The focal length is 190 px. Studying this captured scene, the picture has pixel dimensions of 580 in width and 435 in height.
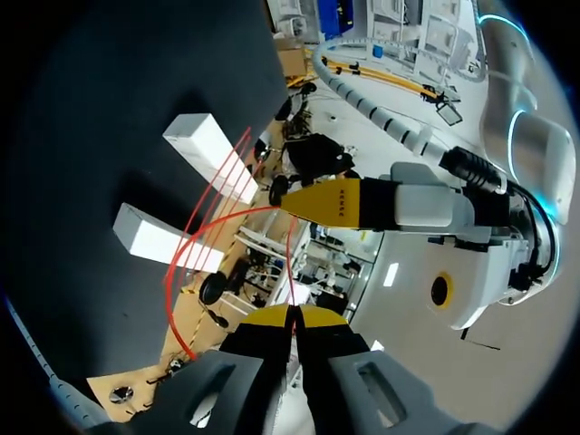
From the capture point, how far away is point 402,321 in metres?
2.493

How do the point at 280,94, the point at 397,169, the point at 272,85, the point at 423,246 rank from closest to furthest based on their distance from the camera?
1. the point at 397,169
2. the point at 272,85
3. the point at 280,94
4. the point at 423,246

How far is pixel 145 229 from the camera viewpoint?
241 millimetres

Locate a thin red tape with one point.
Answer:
[169, 280]

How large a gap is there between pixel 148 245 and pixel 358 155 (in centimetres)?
354.2

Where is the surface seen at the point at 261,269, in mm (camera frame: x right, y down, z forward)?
(-542, 785, 3026)

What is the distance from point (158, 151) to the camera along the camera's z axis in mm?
304

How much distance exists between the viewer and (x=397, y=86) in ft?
5.230

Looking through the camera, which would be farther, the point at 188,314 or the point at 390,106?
the point at 390,106

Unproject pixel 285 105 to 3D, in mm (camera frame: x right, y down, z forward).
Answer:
(-85, -1125, 1612)

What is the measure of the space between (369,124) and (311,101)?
929mm

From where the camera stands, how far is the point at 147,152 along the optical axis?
0.280 metres

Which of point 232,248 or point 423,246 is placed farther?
point 423,246

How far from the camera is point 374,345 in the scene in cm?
298.8

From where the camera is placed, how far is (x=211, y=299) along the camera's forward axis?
1406 millimetres

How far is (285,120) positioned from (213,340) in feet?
10.958

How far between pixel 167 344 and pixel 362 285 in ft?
18.512

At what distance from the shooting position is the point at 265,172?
89.10 inches
